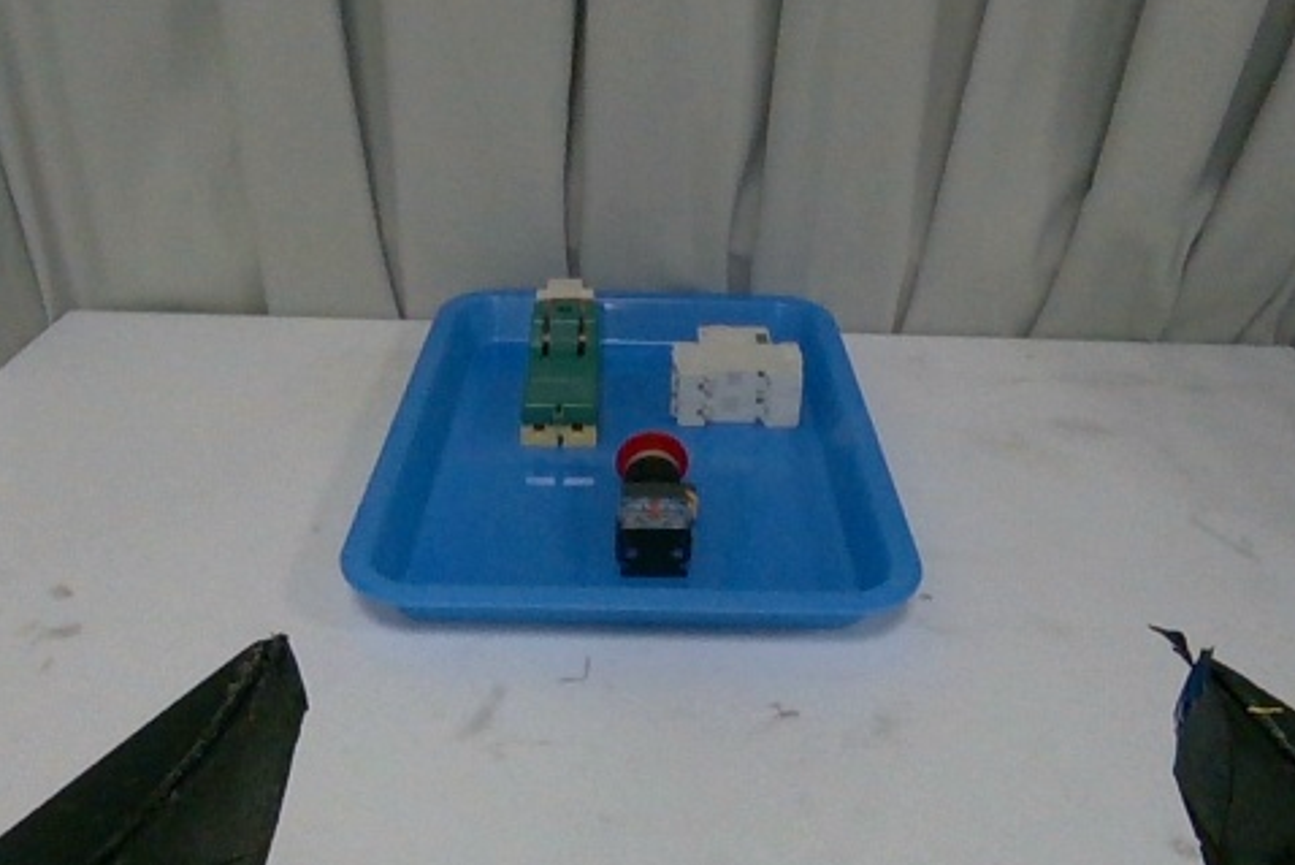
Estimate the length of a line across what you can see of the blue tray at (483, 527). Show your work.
Actual size ≈ 25.7 cm
Opposite edges: (383, 454), (884, 465)
Apparent size = √((884 − 383)² + (465 − 454)²) = 501 px
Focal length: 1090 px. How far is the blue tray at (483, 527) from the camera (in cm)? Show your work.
Distance = focal length × actual size / apparent size = 1090 × 25.7 / 501 = 55.9 cm
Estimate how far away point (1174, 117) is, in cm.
64.6
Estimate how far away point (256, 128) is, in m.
0.667
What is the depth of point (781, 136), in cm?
66.8
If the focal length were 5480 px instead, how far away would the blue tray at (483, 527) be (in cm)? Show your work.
Distance = focal length × actual size / apparent size = 5480 × 25.7 / 501 = 281.1 cm
